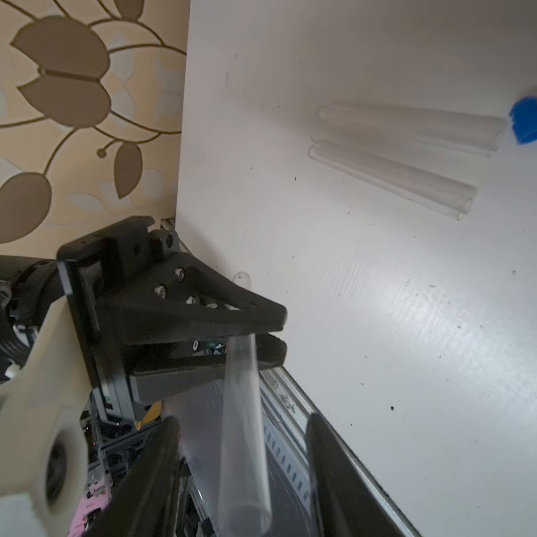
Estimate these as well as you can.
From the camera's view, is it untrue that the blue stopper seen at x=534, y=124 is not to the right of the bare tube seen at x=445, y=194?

Yes.

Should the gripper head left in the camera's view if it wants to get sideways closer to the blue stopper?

No.

